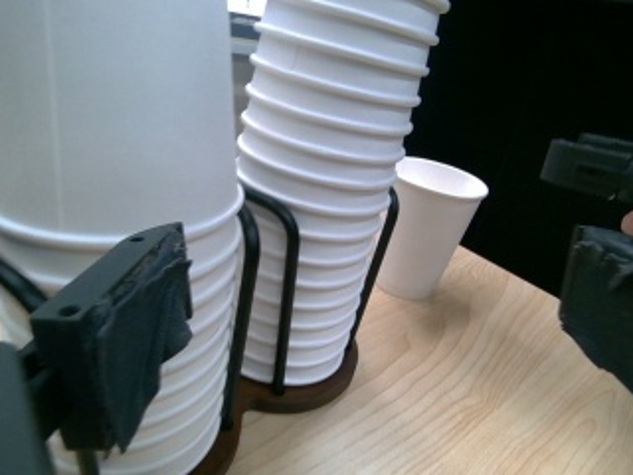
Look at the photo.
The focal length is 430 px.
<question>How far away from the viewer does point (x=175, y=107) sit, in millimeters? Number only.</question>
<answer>124</answer>
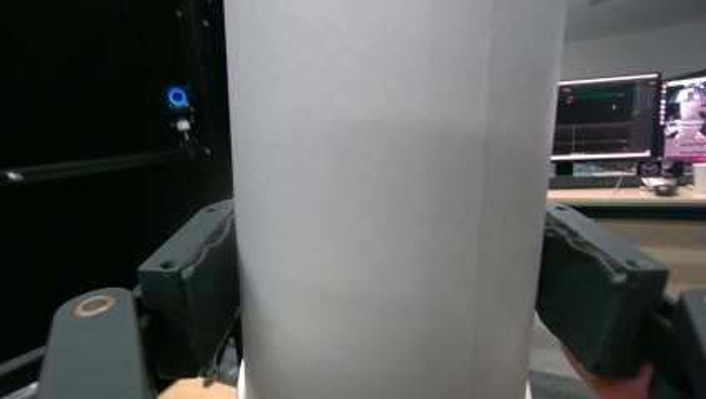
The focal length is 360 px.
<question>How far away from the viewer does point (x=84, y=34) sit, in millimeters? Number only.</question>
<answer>1096</answer>
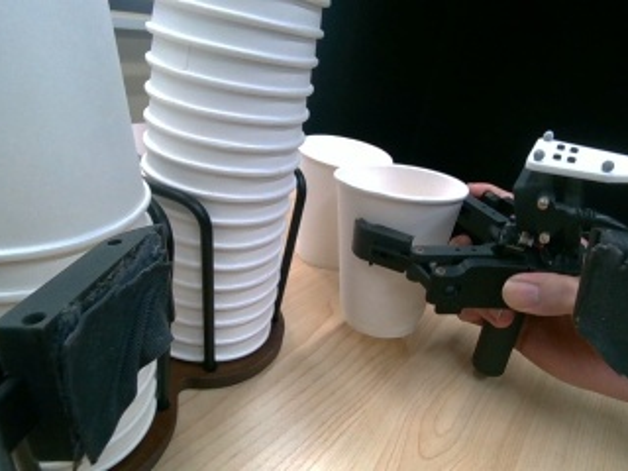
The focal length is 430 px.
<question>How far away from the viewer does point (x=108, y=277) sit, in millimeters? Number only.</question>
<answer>74</answer>
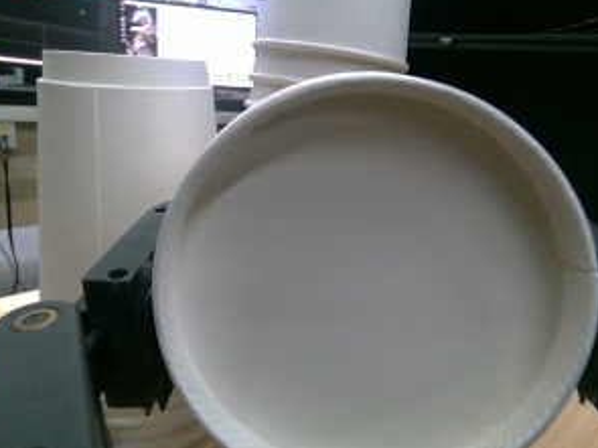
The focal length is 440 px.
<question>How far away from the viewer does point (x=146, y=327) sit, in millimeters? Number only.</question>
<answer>79</answer>
